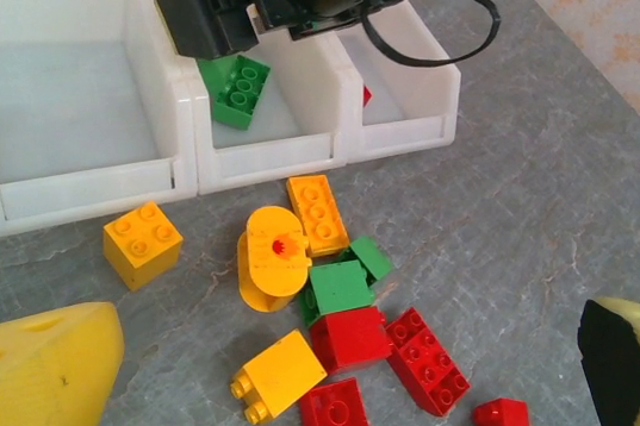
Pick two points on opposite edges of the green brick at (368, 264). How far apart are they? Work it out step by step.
Actual size ≈ 3.2 cm
Edge pixels: (350, 245), (382, 278)
Size in the image = √((382 - 350)² + (278 - 245)²) = 46 px
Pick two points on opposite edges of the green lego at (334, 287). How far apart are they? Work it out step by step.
Actual size ≈ 4.8 cm
Edge pixels: (299, 300), (366, 277)
Size in the image = √((366 - 299)² + (300 - 277)²) = 71 px
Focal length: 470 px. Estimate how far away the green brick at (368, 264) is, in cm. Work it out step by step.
Distance from the camera = focal length × actual size / size in the image = 470 × 3.2 / 46 = 32.7 cm
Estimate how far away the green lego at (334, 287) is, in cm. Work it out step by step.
Distance from the camera = focal length × actual size / size in the image = 470 × 4.8 / 71 = 31.8 cm
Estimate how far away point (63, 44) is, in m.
0.368
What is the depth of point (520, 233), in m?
0.443
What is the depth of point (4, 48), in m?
0.346
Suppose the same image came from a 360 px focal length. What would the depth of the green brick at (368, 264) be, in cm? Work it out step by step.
Distance from the camera = focal length × actual size / size in the image = 360 × 3.2 / 46 = 25.0 cm
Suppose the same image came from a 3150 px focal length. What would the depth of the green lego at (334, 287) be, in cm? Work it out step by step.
Distance from the camera = focal length × actual size / size in the image = 3150 × 4.8 / 71 = 213.0 cm
